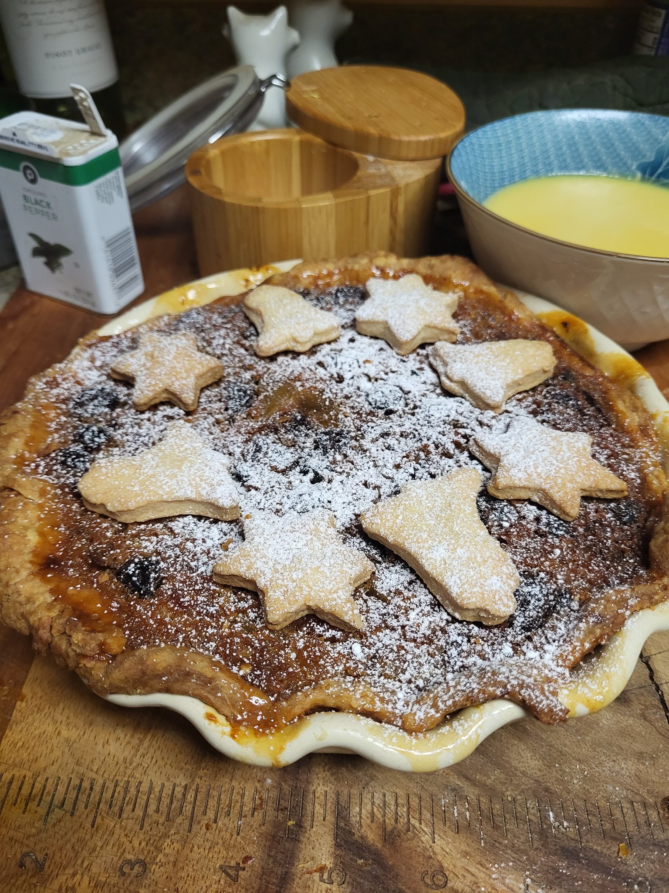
Between the pastry star decoration @ [297, 568] and the bamboo container, what's closest to the camera?
Answer:
pastry star decoration
Which of the spot at [45, 52] and the spot at [656, 559] is at the front, depth-wise?
Answer:
spot at [656, 559]
Is the wooden lid @ [377, 110] set back farther from the camera than the spot at [270, 628]?
Answer:
Yes
